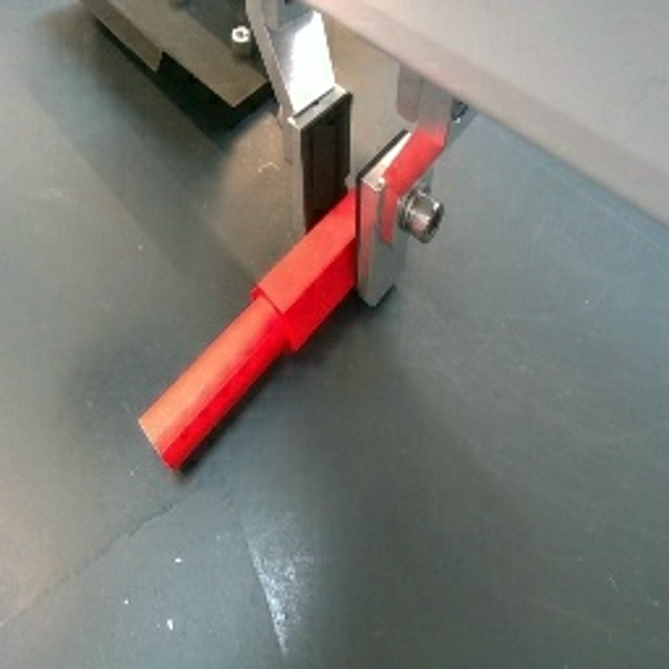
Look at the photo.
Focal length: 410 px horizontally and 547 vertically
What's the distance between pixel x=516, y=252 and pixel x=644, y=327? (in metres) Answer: about 0.049 metres
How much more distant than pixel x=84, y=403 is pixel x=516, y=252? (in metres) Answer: about 0.030 metres
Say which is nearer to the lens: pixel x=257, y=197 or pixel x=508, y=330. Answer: pixel x=508, y=330
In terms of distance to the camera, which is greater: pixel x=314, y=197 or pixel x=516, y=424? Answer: pixel x=314, y=197
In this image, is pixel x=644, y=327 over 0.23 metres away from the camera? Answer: no
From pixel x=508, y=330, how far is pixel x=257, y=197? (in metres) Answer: about 0.105 metres
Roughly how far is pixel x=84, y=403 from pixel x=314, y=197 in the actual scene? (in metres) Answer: about 0.096 metres
